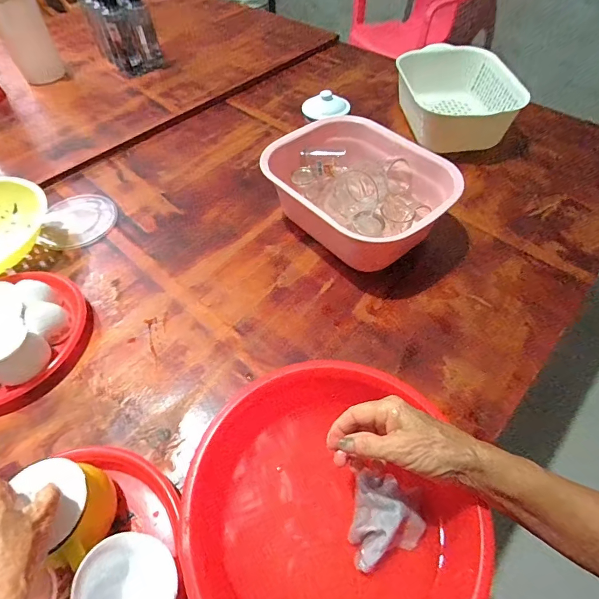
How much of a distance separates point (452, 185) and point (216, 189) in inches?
17.21

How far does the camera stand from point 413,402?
40.5 cm

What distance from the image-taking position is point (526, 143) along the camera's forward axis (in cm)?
83.5

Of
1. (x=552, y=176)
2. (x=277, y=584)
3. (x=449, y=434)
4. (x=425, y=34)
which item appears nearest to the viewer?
(x=449, y=434)

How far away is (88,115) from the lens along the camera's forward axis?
90.8cm

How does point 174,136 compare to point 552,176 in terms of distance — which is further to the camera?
point 174,136

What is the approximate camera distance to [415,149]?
0.612 metres

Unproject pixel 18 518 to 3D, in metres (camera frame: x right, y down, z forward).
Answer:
(-0.216, 0.168, 0.293)

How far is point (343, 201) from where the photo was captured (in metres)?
0.602

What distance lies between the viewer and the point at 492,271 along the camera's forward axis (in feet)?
1.991

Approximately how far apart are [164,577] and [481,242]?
64.6 cm

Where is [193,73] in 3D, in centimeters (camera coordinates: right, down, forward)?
(-27.8, -59.4, 100.2)

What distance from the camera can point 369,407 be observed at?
13.94 inches

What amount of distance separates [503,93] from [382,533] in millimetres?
842

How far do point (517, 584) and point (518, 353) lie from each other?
558 mm

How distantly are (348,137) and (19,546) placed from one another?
66.3 centimetres

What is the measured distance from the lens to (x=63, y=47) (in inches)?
44.82

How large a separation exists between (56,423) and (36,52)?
984mm

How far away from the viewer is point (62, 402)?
1.679ft

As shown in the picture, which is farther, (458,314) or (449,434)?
(458,314)

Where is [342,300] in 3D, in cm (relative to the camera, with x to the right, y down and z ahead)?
(6.7, 0.2, 58.7)

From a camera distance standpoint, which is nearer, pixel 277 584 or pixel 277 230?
pixel 277 584

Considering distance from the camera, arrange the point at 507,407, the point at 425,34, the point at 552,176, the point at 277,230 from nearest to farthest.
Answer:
1. the point at 507,407
2. the point at 277,230
3. the point at 552,176
4. the point at 425,34
